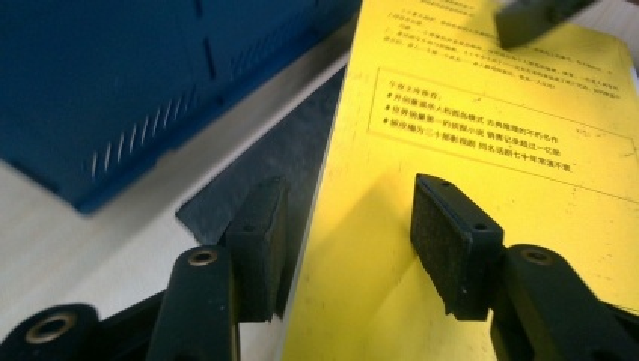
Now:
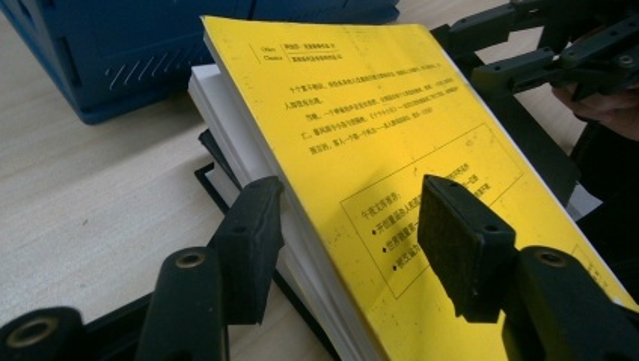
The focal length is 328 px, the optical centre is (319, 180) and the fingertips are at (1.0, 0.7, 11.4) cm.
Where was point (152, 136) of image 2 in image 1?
[150, 209]
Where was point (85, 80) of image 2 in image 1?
[61, 183]
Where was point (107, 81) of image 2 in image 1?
[87, 172]
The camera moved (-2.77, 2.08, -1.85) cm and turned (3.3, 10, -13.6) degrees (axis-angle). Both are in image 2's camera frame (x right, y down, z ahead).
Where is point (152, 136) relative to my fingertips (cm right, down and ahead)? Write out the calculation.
Same point in image 1: (150, 209)
Lens distortion: small
With the camera's turn undone = (150, 209) rotated by (-3.3, -10, 13.6) degrees = (64, 180)
Disparity in x = 64 − 152 = -88 px
Pixels from centre = 64 − 319 = -255 px
Depth = (focal length × move right − pixels from centre × move ahead) ÷ disparity = (328 × (-2.77) − (-255) × (-1.85)) ÷ (-88) = (-908.56 − 471.75) ÷ (-88) = -1380.31 ÷ (-88) = 15.7 cm
Right of the camera = (x − centre x) × depth ÷ focal length = (152 − 319) × 15.7 ÷ 328 = -8.0 cm
Down from the camera = (y − centre y) × depth ÷ focal length = (136 − 180) × 15.7 ÷ 328 = -2.1 cm
Offset = (right, down, depth) − fingertips = (-8.0, -2.1, 15.7) − (1.0, 0.7, 11.4) = (-9.0, -2.8, 4.3) cm
Between the fingers? no
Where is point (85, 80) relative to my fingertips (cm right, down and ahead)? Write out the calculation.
Same point in image 1: (61, 183)
Lens distortion: small
With the camera's turn undone = (61, 183) rotated by (-3.3, -10, 13.6) degrees = (-40, 125)
Disparity in x = -40 − 85 = -125 px
Pixels from centre = -40 − 319 = -359 px
Depth = (focal length × move right − pixels from centre × move ahead) ÷ disparity = (328 × (-2.77) − (-359) × (-1.85)) ÷ (-125) = (-908.56 − 664.15) ÷ (-125) = -1572.71 ÷ (-125) = 12.6 cm
Right of the camera = (x − centre x) × depth ÷ focal length = (85 − 319) × 12.6 ÷ 328 = -9.0 cm
Down from the camera = (y − centre y) × depth ÷ focal length = (80 − 180) × 12.6 ÷ 328 = -3.8 cm
Offset = (right, down, depth) − fingertips = (-9.0, -3.8, 12.6) − (1.0, 0.7, 11.4) = (-10.0, -4.5, 1.2) cm
Between the fingers? no
